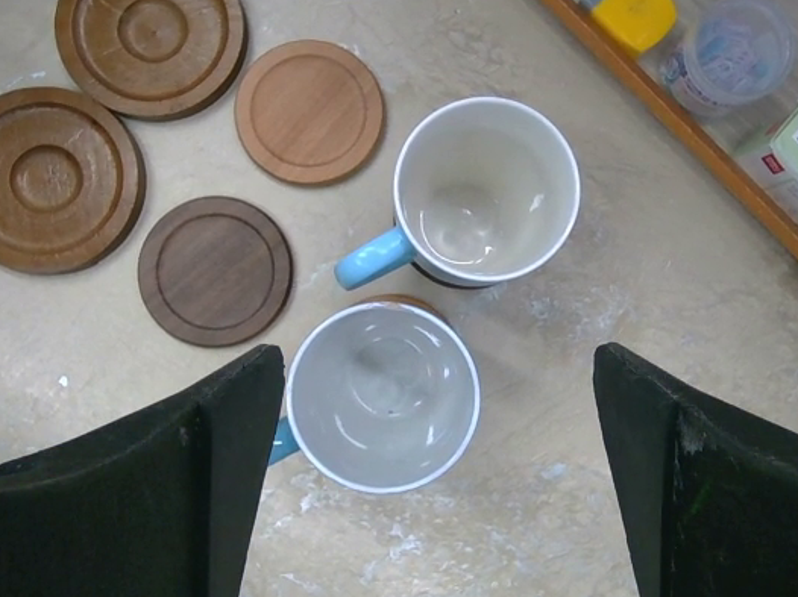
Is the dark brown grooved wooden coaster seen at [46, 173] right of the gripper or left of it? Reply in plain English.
Left.
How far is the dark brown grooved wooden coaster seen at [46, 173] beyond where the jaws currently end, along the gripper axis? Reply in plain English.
19 centimeters along the approach axis.
